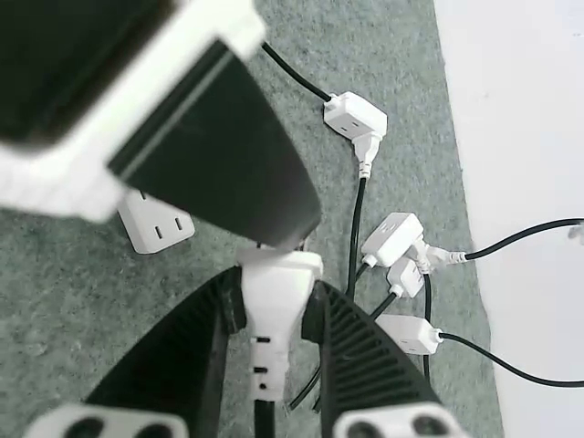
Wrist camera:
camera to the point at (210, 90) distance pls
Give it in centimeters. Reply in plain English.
Relative to the camera, the point at (210, 90) sits at a depth of 6 cm.
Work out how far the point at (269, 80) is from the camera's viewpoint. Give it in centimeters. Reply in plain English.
The range from the camera to the point at (269, 80) is 30 cm.
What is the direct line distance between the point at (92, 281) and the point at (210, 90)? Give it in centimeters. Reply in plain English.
Going straight from the point at (92, 281) to the point at (210, 90) covers 19 cm.
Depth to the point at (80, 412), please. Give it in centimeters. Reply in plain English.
From where the picture was taken, the point at (80, 412) is about 7 cm away.
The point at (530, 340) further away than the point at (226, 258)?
yes
